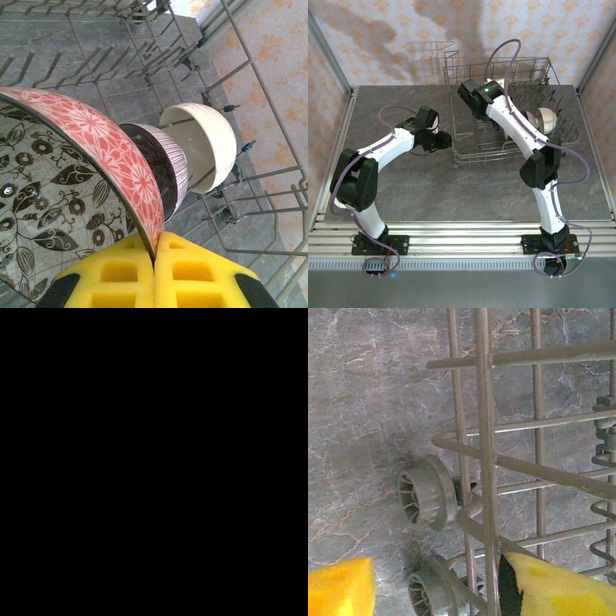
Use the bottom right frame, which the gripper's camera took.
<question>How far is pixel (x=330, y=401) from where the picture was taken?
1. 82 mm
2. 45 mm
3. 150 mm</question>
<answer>3</answer>
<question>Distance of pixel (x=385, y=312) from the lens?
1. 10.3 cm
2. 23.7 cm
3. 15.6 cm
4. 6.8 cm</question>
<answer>3</answer>
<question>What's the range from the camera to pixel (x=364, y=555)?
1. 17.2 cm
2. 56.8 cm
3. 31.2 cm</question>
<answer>1</answer>
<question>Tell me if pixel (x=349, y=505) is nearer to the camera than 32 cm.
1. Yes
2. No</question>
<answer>1</answer>
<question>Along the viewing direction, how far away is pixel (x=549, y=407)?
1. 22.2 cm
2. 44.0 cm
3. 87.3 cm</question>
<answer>1</answer>
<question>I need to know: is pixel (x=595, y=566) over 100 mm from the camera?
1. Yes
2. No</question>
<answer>1</answer>
